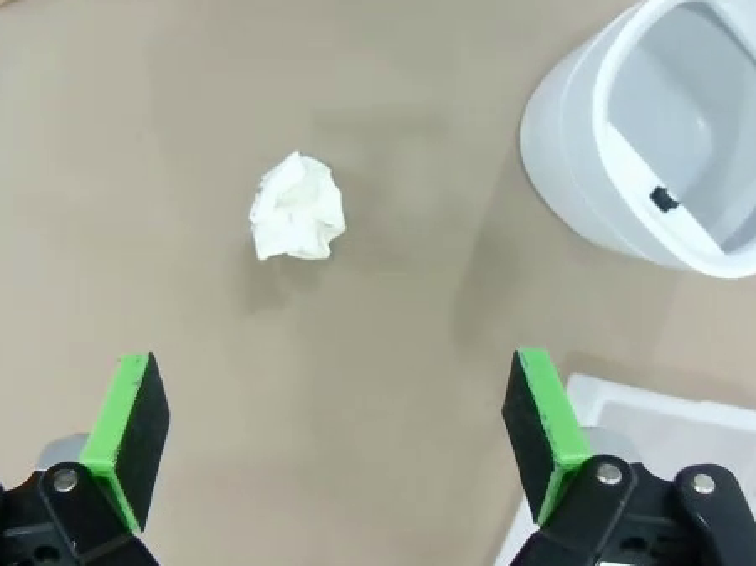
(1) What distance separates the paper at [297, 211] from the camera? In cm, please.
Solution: roughly 35 cm
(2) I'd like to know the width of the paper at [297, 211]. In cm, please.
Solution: roughly 5 cm
